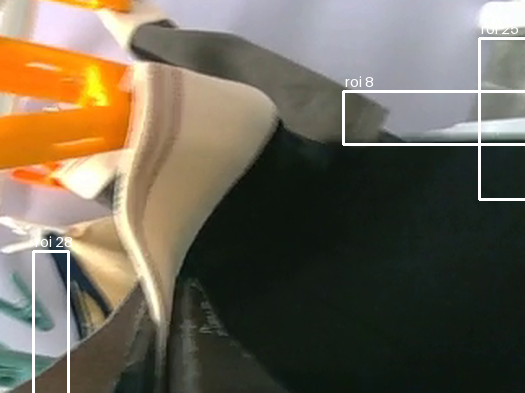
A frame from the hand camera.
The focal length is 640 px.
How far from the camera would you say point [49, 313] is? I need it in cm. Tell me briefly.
51.6 cm or so.
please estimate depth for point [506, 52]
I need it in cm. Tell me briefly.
67.8 cm from the camera.
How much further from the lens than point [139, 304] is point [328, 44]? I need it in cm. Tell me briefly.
51.6 cm more distance.
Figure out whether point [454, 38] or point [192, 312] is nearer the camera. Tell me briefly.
Pretty sure it's point [192, 312].
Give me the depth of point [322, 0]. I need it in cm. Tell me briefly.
Looks like 63.3 cm.
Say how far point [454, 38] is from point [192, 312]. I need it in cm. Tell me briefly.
approx 63.7 cm
